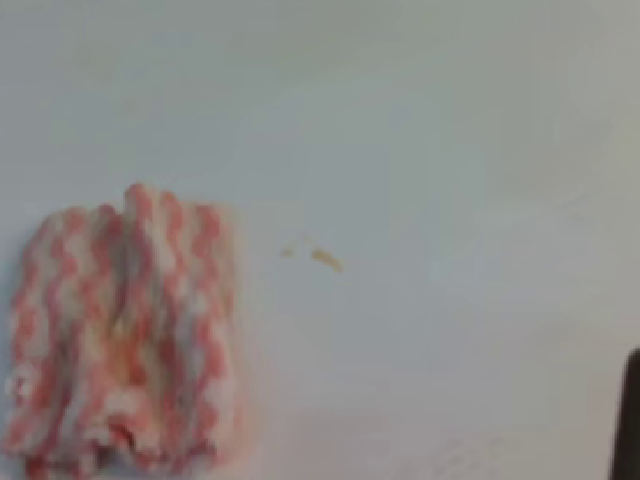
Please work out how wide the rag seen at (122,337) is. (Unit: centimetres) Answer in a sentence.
The real width of the rag seen at (122,337) is roughly 7.3 cm.
